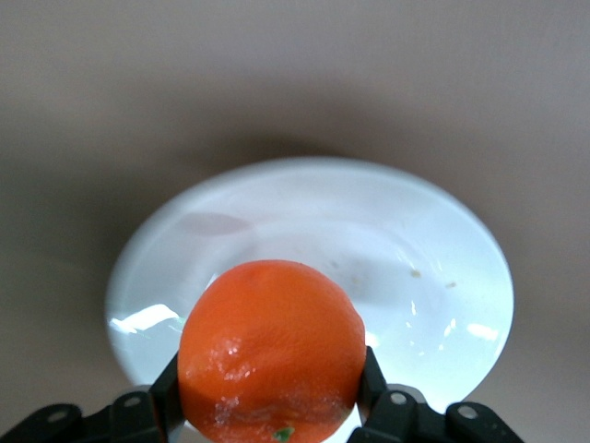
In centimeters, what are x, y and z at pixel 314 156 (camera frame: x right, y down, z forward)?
(0.9, -3.6, 18.7)

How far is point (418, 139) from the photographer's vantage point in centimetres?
18.4

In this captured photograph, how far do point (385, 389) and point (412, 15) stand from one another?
0.152 m

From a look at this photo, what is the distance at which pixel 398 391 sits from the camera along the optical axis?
11.4 centimetres

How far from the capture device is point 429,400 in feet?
0.848

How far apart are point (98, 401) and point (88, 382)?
2.4cm

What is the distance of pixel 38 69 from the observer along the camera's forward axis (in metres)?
0.161

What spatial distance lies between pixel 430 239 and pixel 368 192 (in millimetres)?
51

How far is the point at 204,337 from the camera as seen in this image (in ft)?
0.393

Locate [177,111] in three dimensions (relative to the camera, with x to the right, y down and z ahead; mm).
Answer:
(-58, -55, 173)

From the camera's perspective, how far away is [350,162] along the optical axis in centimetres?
18.9

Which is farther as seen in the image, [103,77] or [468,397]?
[468,397]

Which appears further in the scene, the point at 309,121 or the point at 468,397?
the point at 468,397

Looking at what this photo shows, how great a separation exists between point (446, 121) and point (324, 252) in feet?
0.310

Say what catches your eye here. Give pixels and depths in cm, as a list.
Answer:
- plate (415,240): 20.8 cm
- orange (273,351): 11.4 cm

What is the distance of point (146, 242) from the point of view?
8.12 inches

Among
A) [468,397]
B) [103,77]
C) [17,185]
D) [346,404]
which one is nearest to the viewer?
[346,404]

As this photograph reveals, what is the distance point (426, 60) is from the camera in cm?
16.4
